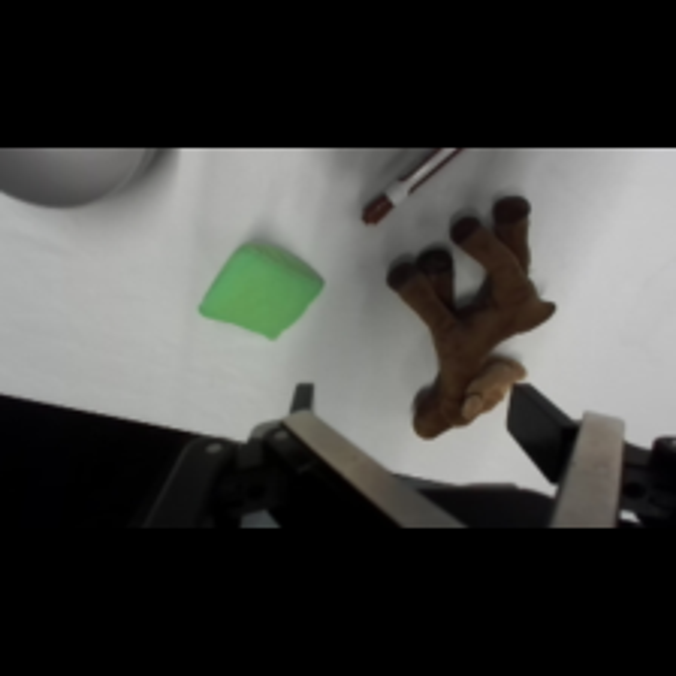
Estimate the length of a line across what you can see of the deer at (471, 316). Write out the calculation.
Physical size ≈ 11.7 cm
Endpoints: (426, 325), (554, 302)
Size in the image = sqrt((554 - 426)^2 + (325 - 302)^2) = 130 px
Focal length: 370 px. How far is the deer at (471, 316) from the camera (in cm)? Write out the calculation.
Depth = focal length * physical size / size in the image = 370 * 11.7 / 130 = 33.3 cm
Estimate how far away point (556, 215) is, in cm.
34.0
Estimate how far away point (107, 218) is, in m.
0.348
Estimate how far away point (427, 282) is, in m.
0.342
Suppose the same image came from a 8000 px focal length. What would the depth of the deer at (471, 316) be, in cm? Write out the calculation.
Depth = focal length * physical size / size in the image = 8000 * 11.7 / 130 = 720.0 cm
